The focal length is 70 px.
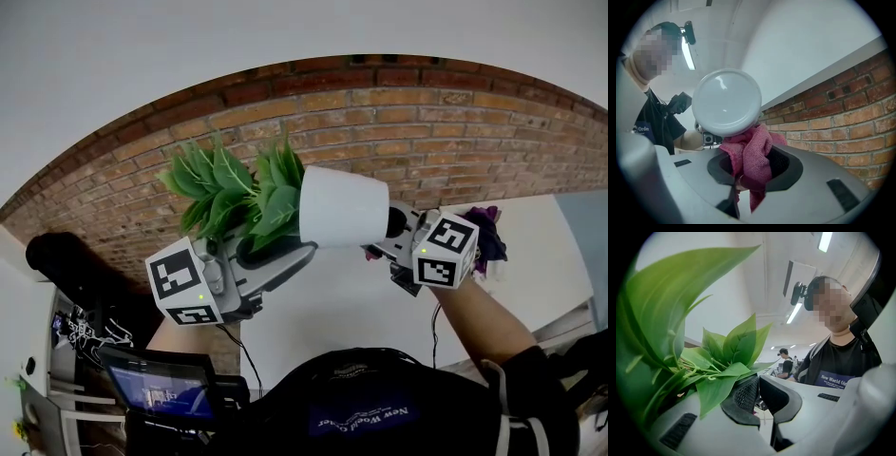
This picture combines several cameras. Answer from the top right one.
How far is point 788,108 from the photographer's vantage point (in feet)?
1.46

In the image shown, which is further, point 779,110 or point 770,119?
point 770,119

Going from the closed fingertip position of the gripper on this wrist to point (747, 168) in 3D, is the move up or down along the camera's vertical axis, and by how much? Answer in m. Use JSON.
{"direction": "down", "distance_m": 0.017}

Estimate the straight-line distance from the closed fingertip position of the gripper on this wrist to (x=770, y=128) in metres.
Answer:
0.56

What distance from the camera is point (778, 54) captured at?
328 millimetres

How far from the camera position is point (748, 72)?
92.5 centimetres

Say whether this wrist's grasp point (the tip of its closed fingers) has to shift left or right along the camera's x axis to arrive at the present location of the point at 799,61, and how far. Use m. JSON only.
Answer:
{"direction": "right", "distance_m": 0.199}

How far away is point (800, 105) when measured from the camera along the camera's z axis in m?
0.36

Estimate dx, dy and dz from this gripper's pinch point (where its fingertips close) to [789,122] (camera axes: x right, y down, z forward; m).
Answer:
(0.245, 0.027, 0.323)

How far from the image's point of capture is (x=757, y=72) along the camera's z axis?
603 millimetres

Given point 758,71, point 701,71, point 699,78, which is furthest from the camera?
point 699,78

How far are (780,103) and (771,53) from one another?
396 mm

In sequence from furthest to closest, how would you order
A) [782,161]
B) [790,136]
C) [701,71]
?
[701,71] > [790,136] > [782,161]

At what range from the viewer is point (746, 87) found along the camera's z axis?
0.293 ft

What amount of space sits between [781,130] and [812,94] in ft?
1.08

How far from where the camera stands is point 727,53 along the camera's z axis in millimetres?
1392

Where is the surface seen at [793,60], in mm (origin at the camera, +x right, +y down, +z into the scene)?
(182, -240, 242)

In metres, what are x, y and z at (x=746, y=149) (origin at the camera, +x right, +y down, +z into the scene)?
(-0.011, 0.048, 0.075)

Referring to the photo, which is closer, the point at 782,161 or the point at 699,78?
the point at 782,161

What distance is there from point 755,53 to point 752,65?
0.16 meters

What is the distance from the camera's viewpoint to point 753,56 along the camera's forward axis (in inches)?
30.12

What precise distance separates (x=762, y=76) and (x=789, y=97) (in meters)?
0.29

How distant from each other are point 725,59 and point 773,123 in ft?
7.19

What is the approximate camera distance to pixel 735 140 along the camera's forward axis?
3.34 inches

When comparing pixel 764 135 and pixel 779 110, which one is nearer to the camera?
pixel 764 135

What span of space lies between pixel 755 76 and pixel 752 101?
67.7 cm

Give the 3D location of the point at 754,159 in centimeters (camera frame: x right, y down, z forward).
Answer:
(-0.1, 5.8, 6.9)
